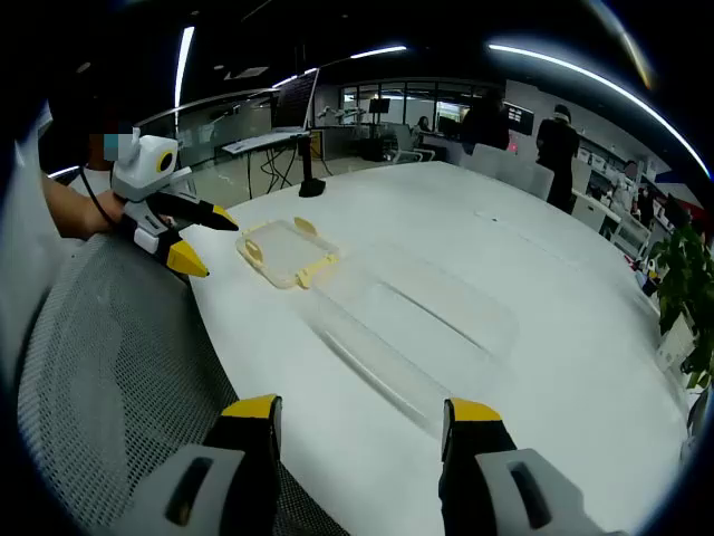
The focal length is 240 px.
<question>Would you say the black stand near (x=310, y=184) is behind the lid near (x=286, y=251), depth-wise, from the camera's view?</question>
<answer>Yes</answer>
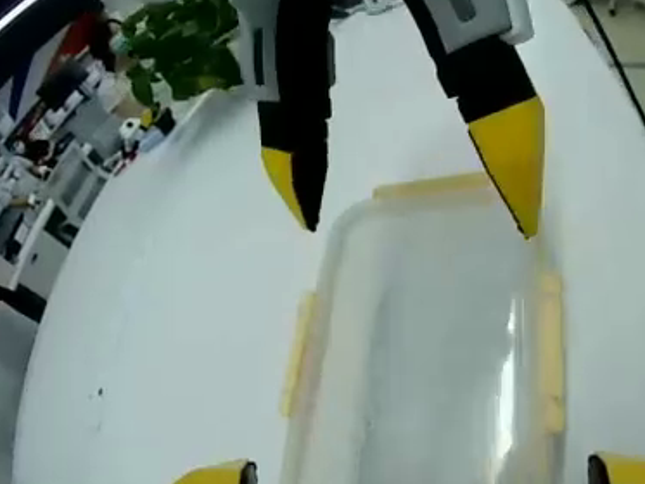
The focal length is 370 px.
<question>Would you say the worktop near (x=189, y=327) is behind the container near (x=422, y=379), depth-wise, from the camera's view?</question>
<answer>Yes</answer>
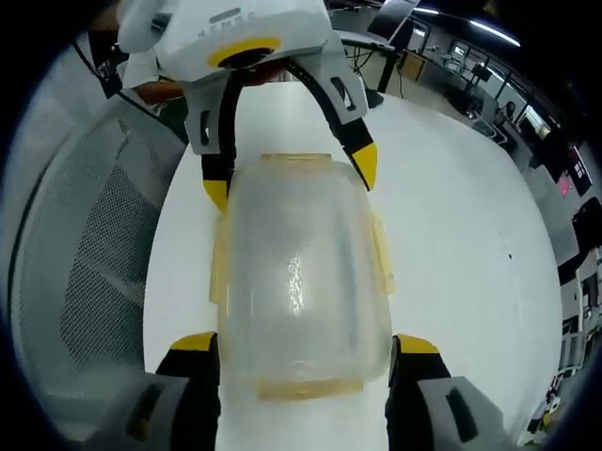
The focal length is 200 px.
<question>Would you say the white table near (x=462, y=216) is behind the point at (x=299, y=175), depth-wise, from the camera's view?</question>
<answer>Yes</answer>
